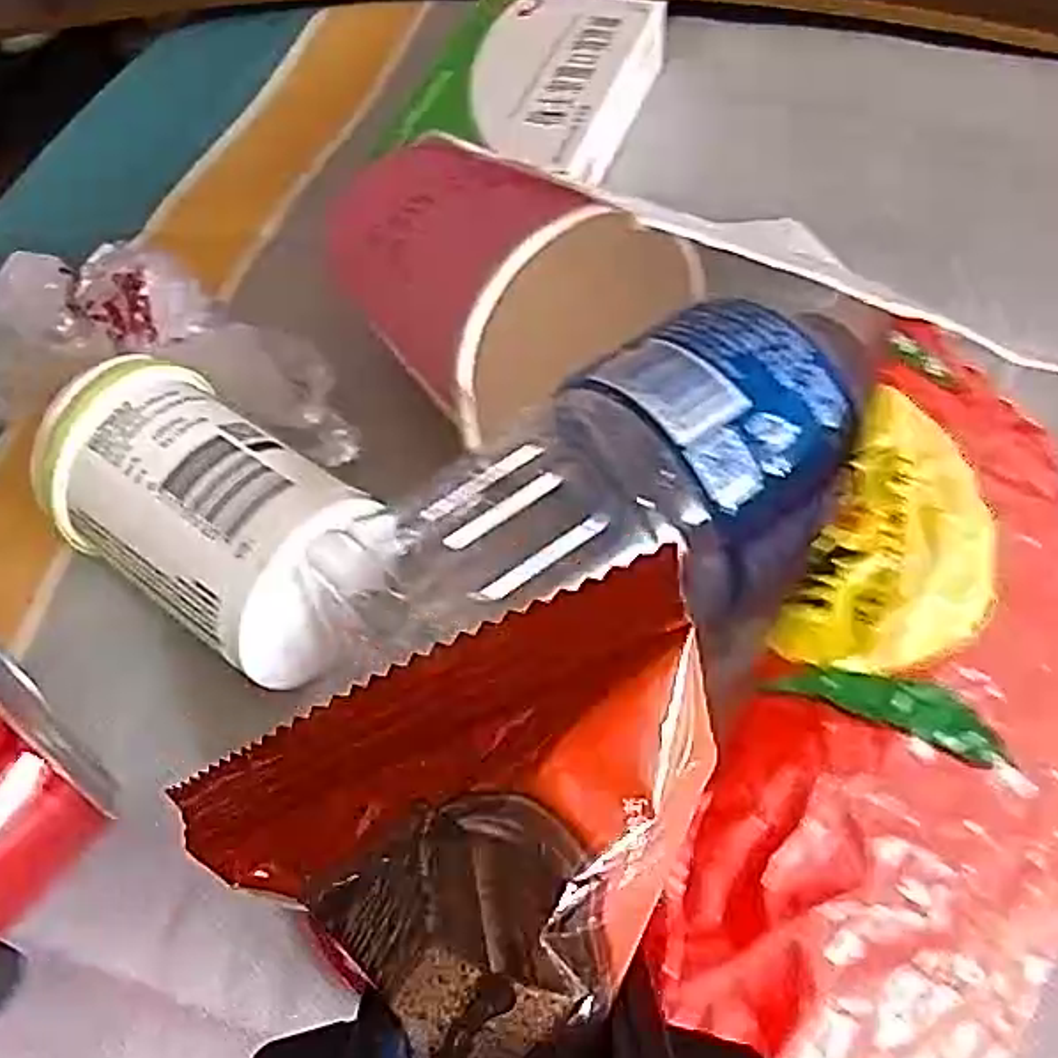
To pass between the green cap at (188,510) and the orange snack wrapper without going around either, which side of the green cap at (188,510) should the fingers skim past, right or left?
right
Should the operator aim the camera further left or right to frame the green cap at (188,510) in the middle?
left
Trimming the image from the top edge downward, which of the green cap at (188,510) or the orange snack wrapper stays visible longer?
the orange snack wrapper
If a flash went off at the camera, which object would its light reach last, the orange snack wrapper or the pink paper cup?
the pink paper cup
